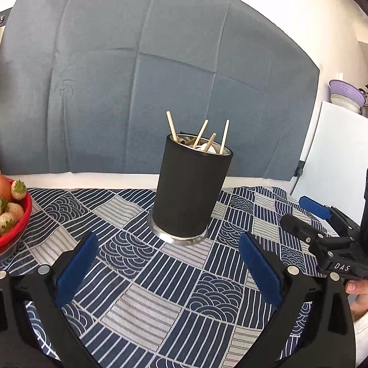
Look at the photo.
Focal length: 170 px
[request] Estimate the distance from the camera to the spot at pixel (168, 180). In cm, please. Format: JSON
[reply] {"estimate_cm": 26.2}
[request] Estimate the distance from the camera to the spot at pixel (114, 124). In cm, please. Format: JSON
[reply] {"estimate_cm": 35.8}
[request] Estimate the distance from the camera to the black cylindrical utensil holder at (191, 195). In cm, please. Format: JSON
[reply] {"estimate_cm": 24.8}
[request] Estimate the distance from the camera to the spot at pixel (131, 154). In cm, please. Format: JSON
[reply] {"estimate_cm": 41.7}
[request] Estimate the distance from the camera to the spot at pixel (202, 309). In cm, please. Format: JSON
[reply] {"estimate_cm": 18.9}
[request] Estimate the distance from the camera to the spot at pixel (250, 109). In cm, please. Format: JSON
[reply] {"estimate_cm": 47.8}
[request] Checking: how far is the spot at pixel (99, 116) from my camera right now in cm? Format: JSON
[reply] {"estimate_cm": 33.4}
